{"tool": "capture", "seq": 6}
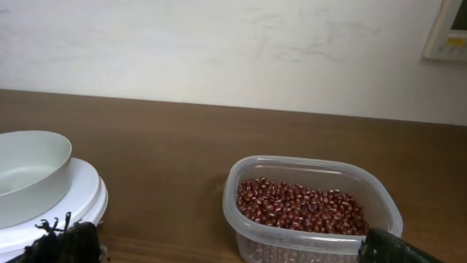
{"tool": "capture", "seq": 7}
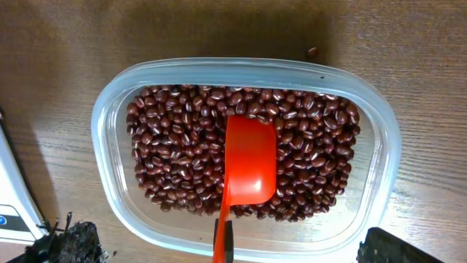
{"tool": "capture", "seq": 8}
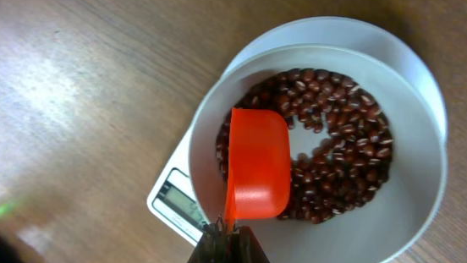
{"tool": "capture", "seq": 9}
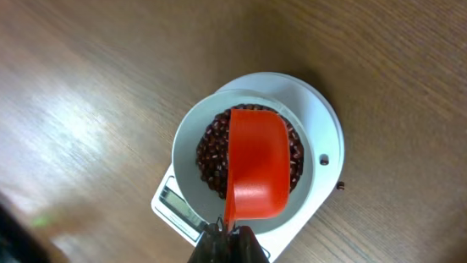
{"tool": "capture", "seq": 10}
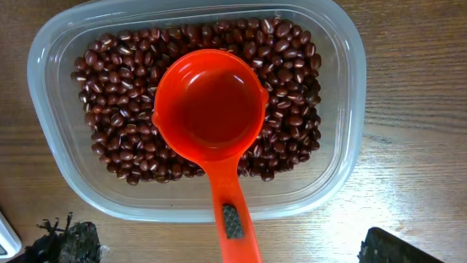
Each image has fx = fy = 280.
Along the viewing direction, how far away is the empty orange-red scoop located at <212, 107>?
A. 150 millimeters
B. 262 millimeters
A
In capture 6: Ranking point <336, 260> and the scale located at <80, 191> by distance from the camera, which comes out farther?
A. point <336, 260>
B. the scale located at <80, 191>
B
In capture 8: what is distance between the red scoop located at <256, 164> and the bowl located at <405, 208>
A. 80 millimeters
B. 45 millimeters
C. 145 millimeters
A
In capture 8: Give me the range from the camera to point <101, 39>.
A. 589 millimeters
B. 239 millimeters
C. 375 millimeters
B
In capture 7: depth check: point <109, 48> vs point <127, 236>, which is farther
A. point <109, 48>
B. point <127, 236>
B
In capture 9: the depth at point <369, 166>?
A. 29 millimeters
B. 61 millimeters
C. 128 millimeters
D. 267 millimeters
D
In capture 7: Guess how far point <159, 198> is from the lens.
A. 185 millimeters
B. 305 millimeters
A
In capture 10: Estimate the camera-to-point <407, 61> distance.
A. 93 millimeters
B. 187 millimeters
B
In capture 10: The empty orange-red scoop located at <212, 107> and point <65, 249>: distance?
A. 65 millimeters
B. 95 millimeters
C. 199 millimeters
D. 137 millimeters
B
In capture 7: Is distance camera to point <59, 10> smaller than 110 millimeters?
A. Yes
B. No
B
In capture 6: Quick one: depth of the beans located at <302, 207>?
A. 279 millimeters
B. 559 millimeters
A
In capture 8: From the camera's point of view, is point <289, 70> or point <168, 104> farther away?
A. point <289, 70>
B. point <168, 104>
B
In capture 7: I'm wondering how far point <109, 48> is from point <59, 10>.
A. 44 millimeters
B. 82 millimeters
A
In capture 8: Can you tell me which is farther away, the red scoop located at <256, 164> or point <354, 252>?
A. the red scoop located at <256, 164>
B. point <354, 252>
B
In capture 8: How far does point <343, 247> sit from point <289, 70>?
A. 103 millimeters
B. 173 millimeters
A
